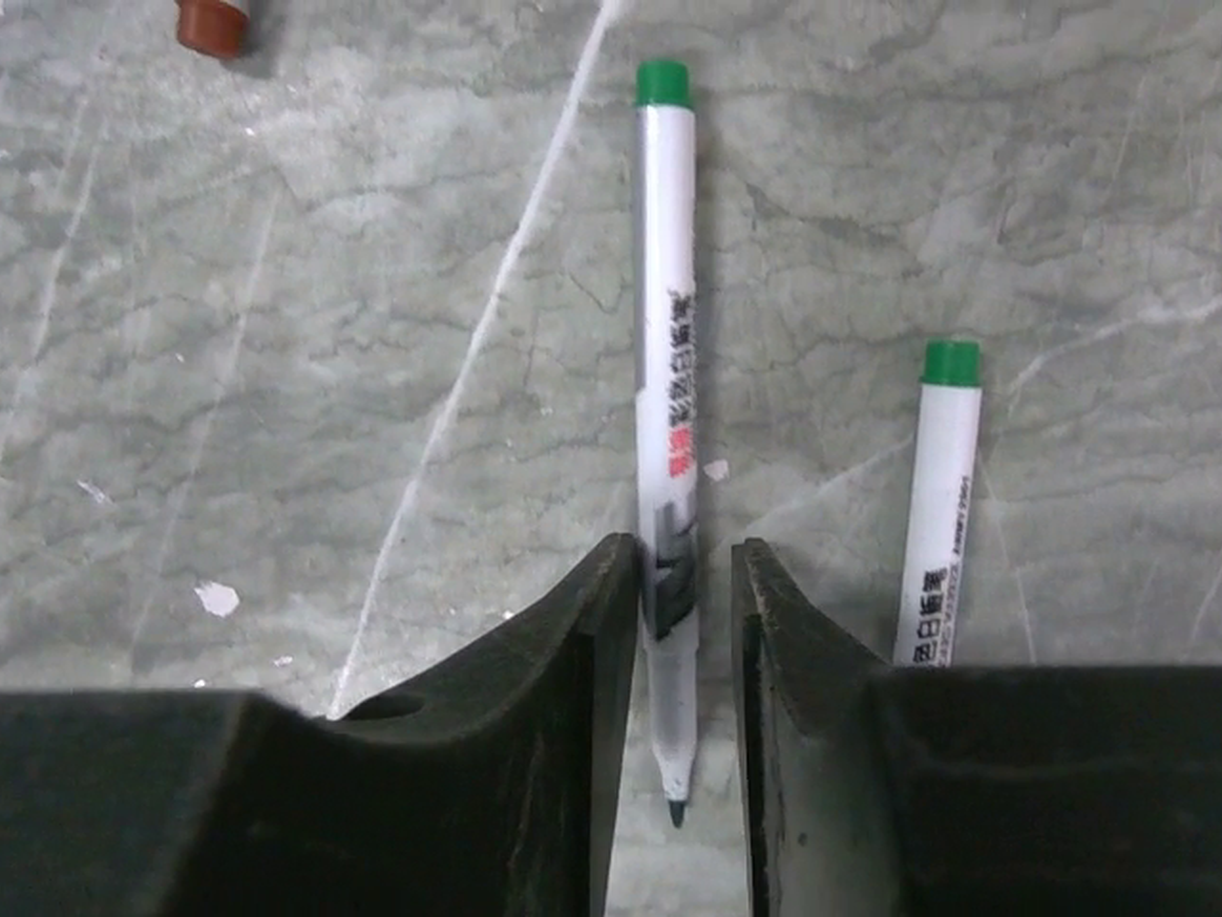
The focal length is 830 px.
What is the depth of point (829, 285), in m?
0.146
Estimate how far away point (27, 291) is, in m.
0.149
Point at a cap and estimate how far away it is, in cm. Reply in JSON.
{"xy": [951, 354], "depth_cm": 13.9}
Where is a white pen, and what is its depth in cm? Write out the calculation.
Location: (663, 182)
Edge pixels: (663, 60), (669, 810)
Size in pixels = sqrt((669 - 663)**2 + (810 - 60)**2) = 750 px
Real size ~ 13.4 cm
Depth = focal length * real size / size in pixels = 830 * 13.4 / 750 = 14.8 cm
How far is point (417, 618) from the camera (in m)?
0.156
